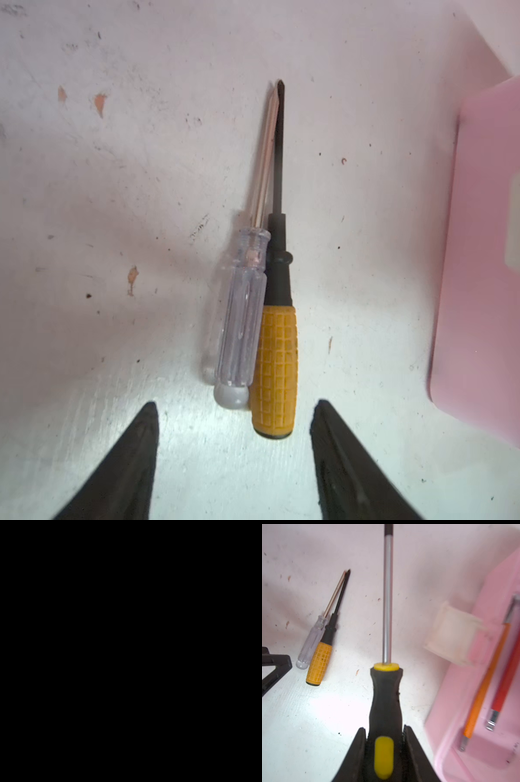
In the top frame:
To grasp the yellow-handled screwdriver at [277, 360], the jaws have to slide right.
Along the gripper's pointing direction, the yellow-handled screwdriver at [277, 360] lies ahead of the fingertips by 0.04 m.
